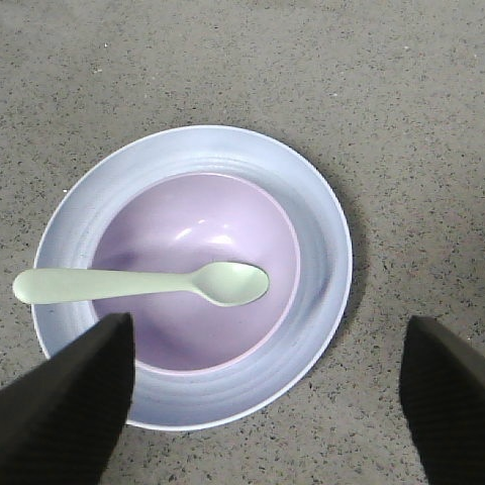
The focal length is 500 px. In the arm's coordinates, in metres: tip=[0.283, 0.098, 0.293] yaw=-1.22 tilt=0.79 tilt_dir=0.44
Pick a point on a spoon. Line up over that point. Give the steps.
Spoon: pixel (226, 283)
Spot straight below the gripper: (295, 412)
Offset right in the image ≈ -0.045 m
Offset up in the image ≈ 0.081 m
Image right, in the arm's axes = (cos(yaw), sin(yaw)) = (cos(-1.22), sin(-1.22)) = (0.344, -0.939)
Image up, in the arm's axes = (-sin(yaw), cos(yaw)) = (0.939, 0.344)
Move = offset right × image right + offset up × image up = -0.045 × (0.344, -0.939) + 0.081 × (0.939, 0.344) = (0.061, 0.070) m
Goal = tip + move = (0.283, 0.098) + (0.061, 0.070) = (0.344, 0.168) m
Length of the move = √(0.061² + 0.070²) = 0.093 m
Already lined up (within 0.02 m)? 0.093 ≥ 0.02, so no
